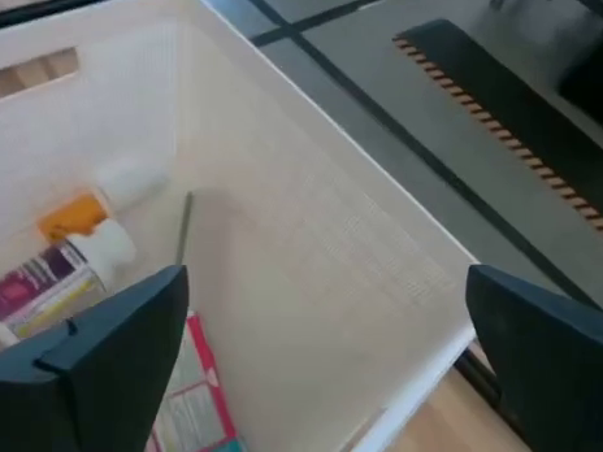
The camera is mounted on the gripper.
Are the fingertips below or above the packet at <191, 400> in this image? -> The fingertips appear above the packet at <191, 400> in the image.
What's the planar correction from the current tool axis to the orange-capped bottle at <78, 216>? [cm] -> It's 24.0 centimetres left and 9.5 centimetres down in the gripper's frame.
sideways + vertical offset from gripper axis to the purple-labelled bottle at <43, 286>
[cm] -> Shift 23.2 centimetres left and 12.6 centimetres down.
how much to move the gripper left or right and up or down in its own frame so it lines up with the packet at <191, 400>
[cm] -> The in-plane displacement from the gripper axis to the packet at <191, 400> amounts to 10.8 centimetres left and 22.9 centimetres down.
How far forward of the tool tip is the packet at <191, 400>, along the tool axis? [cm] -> Something like 19.7 centimetres.
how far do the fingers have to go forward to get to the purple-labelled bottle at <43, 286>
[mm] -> Looks like 220 millimetres.
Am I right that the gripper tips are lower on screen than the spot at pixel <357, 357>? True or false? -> False.
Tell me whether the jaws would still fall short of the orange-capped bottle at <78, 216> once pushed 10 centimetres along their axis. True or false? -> True
